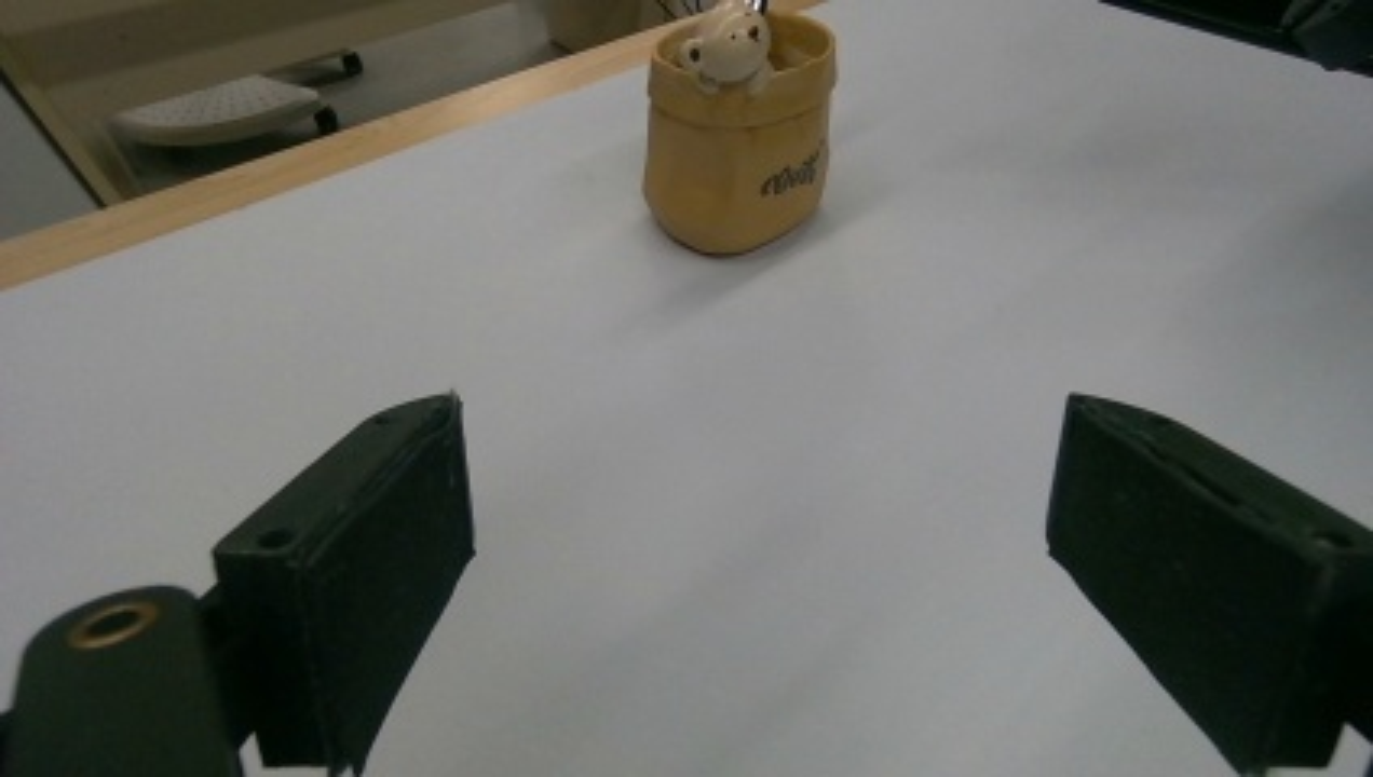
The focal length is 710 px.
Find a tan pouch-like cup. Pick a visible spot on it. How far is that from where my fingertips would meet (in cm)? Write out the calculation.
Where the fingertips would meet: pixel (747, 434), depth ≈ 11.4 cm
Tan pouch-like cup: pixel (736, 169), depth ≈ 28.3 cm
Forward = object depth - fingertip depth = 28.3 - 11.4 = 16.9 cm
Right of the fingertips ≈ 1.0 cm
Down from the fingertips ≈ -9.5 cm
Distance = √(forward² + right² + down²) = √(16.9² + 1.0² + (-9.5)²) = 19.4 cm
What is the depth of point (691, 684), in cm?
18.7
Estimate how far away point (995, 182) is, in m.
0.348
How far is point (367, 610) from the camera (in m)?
0.071
